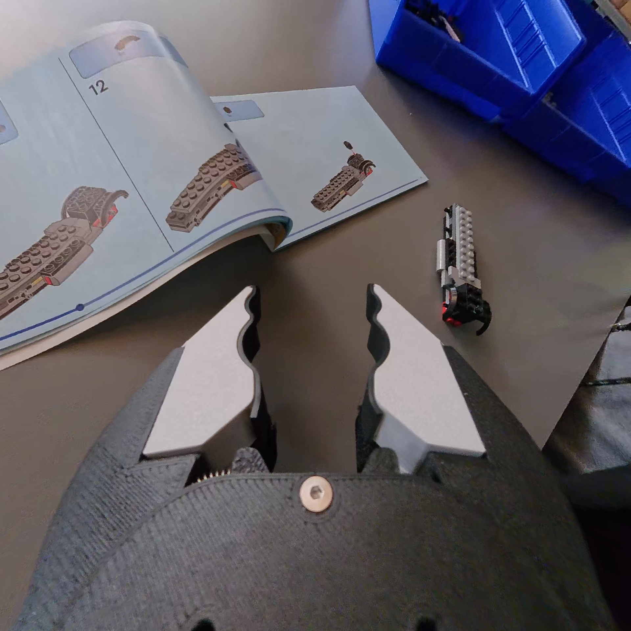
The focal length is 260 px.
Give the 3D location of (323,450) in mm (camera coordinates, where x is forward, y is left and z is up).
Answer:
(143, -5, -73)

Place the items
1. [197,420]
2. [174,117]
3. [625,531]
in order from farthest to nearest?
[625,531], [174,117], [197,420]

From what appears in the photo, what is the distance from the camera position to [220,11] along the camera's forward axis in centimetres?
23.3

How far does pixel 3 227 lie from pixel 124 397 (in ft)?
0.31

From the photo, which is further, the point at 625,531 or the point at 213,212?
the point at 625,531

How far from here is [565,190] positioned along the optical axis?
40.3 centimetres

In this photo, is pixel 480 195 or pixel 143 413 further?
pixel 480 195

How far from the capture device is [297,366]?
15.3 cm

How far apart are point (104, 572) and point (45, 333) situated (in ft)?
0.38

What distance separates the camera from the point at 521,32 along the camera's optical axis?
347mm

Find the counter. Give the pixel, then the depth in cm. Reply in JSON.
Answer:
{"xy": [341, 239], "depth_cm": 19.9}

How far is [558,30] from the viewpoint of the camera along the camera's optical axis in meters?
0.31

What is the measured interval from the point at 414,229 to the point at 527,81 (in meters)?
0.30

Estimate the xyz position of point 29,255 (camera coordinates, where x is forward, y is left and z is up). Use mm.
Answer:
(119, 129, 27)

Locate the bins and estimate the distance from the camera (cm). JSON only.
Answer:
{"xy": [532, 78], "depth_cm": 32.8}

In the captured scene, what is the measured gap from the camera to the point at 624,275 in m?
0.38

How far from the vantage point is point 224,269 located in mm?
156

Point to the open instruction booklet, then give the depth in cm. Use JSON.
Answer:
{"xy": [171, 153], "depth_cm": 12.8}

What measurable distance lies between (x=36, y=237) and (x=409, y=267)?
0.743ft

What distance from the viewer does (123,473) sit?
0.188 feet

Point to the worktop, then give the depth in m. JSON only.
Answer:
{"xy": [324, 259], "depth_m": 0.186}

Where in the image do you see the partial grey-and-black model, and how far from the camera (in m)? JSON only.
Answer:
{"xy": [459, 263], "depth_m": 0.217}
